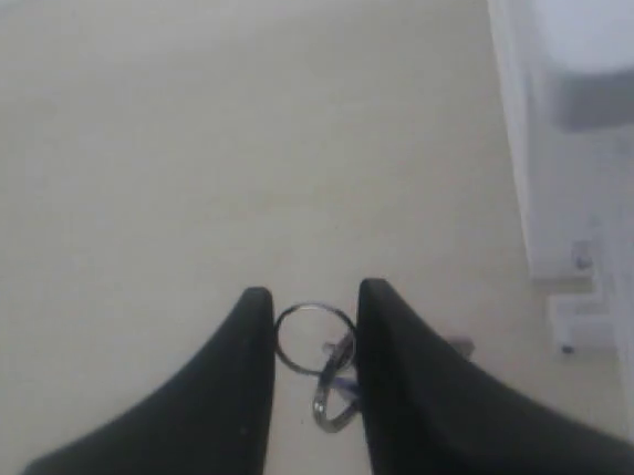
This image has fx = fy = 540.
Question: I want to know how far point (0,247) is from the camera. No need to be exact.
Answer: It's about 45 cm away.

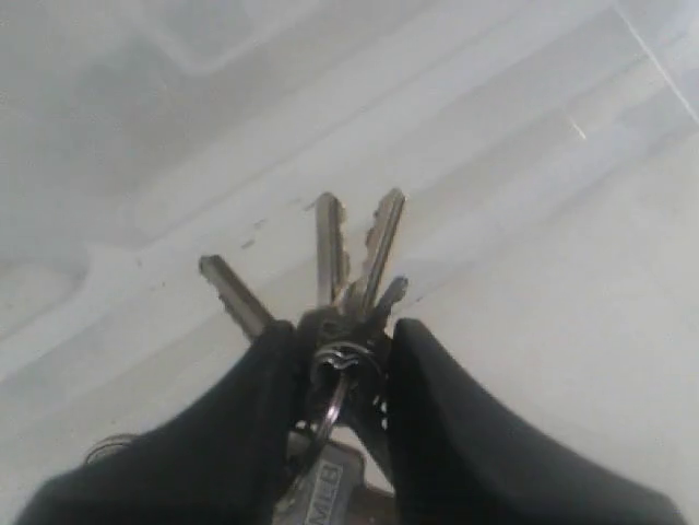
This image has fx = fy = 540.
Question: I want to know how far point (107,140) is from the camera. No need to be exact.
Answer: It's about 24 cm away.

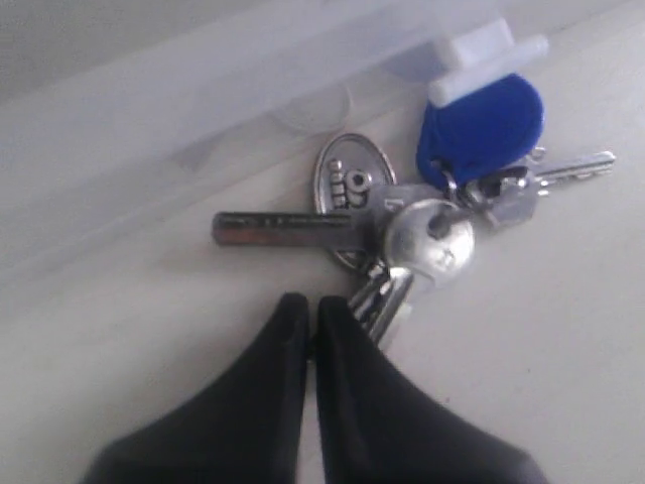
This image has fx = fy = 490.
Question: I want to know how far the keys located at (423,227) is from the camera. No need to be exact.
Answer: It's about 12 cm away.

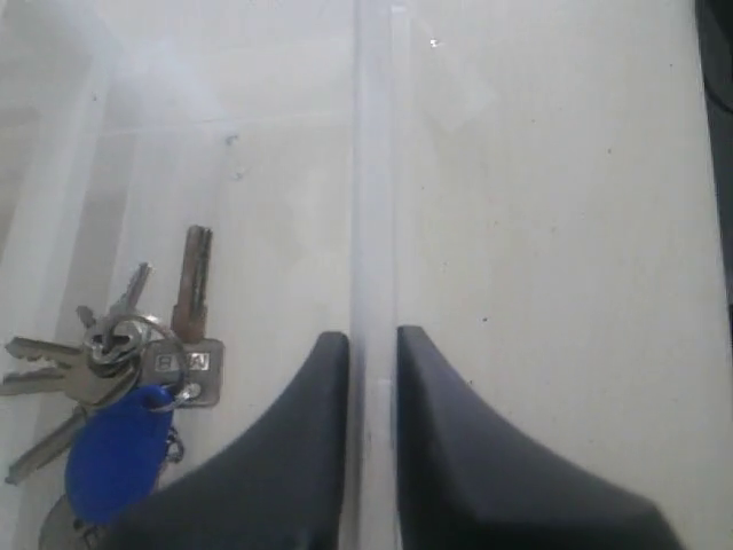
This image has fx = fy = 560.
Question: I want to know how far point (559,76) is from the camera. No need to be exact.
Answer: It's about 27 cm away.

